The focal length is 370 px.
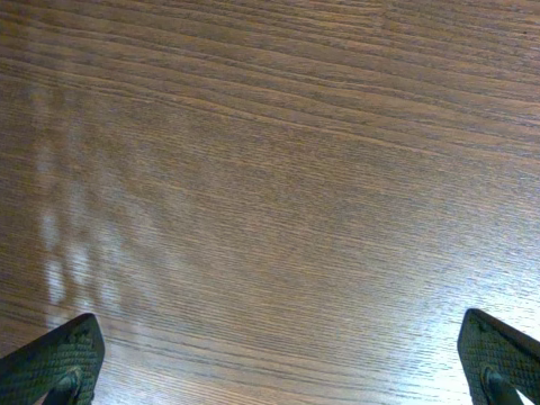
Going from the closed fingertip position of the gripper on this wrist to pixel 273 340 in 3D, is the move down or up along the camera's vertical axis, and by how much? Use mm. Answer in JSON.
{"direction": "down", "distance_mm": 51}

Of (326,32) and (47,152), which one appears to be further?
(47,152)

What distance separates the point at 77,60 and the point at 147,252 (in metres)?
0.12

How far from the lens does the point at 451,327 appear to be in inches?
7.91

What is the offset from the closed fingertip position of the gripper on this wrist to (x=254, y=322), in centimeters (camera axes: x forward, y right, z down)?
(13.0, -1.2, 4.0)

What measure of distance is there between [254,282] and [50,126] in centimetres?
15.1

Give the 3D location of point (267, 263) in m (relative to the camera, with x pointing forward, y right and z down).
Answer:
(0.213, -0.001, 0.036)

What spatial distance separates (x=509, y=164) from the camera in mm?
173

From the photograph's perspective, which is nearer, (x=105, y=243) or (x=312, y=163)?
(x=312, y=163)

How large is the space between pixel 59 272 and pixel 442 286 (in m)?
0.24

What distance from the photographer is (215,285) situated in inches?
8.79

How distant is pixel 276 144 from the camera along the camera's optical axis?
7.60 inches

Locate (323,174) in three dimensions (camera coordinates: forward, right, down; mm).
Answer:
(193, 28, -15)

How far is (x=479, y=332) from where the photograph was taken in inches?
3.32

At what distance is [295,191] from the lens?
0.20 metres

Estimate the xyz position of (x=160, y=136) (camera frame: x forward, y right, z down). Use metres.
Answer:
(0.205, -0.061, -0.036)

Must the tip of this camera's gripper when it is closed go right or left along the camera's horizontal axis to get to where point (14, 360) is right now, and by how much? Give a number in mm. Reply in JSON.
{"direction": "left", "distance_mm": 51}

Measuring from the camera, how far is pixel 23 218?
0.24m

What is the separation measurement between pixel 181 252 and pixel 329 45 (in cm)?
14.2

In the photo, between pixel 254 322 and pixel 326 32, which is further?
pixel 254 322

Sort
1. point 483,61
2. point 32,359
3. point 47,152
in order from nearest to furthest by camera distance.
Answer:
point 32,359 < point 483,61 < point 47,152

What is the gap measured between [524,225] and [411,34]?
0.363 feet

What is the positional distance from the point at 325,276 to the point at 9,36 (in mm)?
222

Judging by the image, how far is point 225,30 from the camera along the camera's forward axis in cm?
18.3

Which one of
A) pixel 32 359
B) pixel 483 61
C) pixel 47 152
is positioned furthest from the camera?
pixel 47 152

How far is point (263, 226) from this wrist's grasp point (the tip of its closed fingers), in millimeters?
114

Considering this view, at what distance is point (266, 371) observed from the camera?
0.23m
